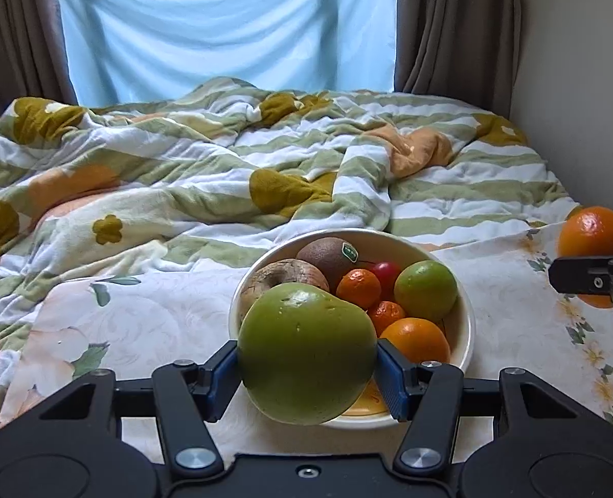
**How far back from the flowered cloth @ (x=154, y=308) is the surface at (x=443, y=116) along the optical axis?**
about 699mm

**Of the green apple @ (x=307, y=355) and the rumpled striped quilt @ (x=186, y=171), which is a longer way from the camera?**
the rumpled striped quilt

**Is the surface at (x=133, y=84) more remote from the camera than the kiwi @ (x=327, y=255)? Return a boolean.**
true

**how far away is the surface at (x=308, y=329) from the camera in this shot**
about 113mm

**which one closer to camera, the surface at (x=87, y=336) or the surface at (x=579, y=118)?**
the surface at (x=87, y=336)

